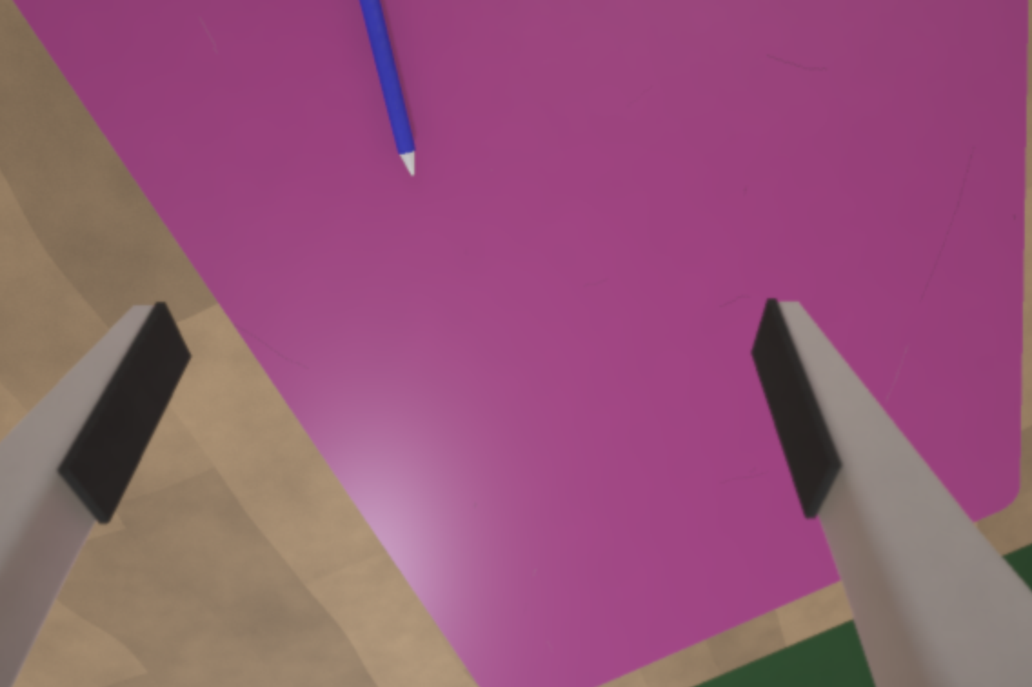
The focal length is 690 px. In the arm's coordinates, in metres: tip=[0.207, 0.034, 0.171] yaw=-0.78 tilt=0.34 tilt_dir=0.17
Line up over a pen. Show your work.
Pen: pixel (371, 6)
Where the gripper would land: (411, 103)
Offset right in the picture ~ -0.012 m
Offset up in the picture ~ 0.036 m
Picture right, in the arm's axes = (cos(yaw), sin(yaw)) = (cos(-0.78), sin(-0.78)) = (0.711, -0.703)
Picture up, in the arm's axes = (-sin(yaw), cos(yaw)) = (0.703, 0.711)
Move = offset right * picture right + offset up * picture up = -0.012 * (0.711, -0.703) + 0.036 * (0.703, 0.711) = (0.017, 0.034) m
Target = tip + move = (0.207, 0.034) + (0.017, 0.034) = (0.224, 0.068) m
Length of the move = sqrt(0.017**2 + 0.034**2) = 0.038 m
Lined up before the move (within 0.02 m)? 0.038 >= 0.02, so no
